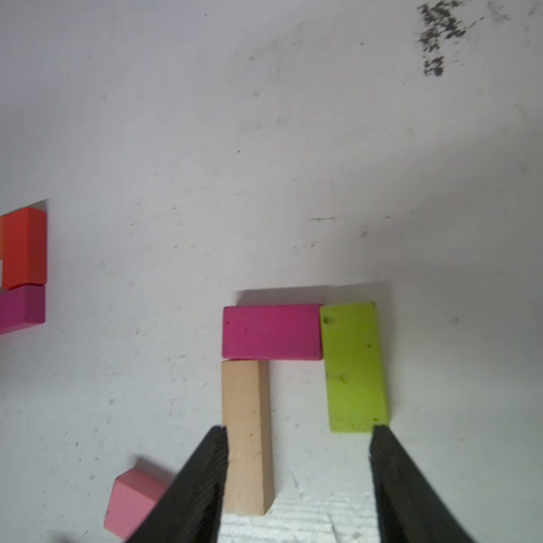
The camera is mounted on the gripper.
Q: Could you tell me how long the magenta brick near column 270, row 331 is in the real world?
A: 6.0cm
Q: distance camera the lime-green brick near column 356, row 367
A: 15.7cm
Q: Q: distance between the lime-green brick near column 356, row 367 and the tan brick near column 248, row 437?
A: 7.1cm
